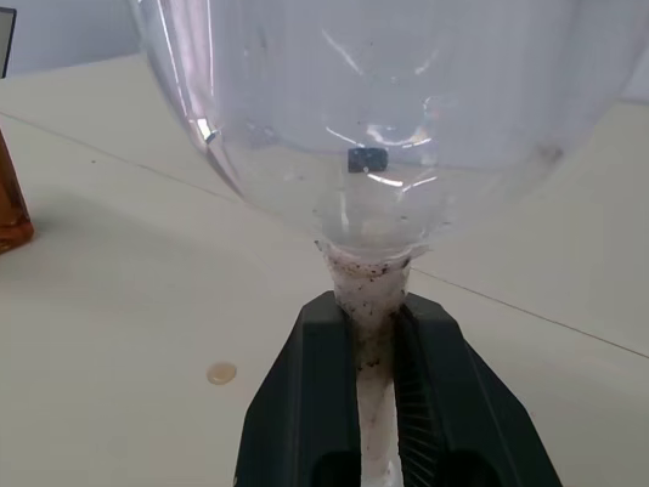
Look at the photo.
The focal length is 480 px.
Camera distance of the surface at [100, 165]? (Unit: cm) Roughly 33.6 centimetres.
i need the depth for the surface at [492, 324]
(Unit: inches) The camera is 7.6 inches from the surface at [492, 324].
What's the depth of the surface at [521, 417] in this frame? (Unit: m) 0.065 metres.
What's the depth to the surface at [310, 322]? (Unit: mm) It's roughly 76 millimetres from the lens.
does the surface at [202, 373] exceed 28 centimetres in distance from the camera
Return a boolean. False
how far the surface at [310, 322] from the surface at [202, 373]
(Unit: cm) Somewhere around 11.0 centimetres.
